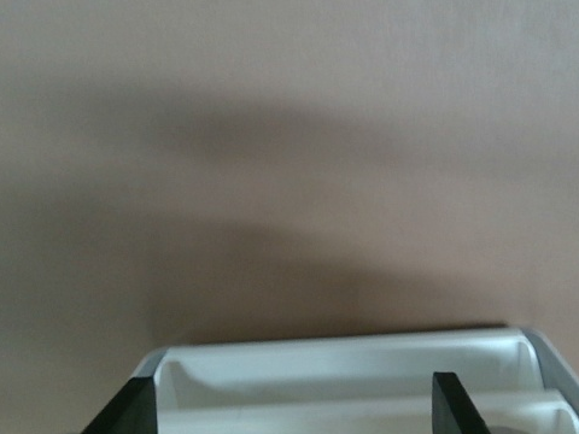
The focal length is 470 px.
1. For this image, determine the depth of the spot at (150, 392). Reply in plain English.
Somewhere near 151 mm.
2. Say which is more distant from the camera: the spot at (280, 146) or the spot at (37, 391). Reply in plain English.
That's the spot at (37, 391).
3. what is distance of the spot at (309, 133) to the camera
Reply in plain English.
Its depth is about 295 mm.
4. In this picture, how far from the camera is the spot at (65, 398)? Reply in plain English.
Estimated at 379 mm.
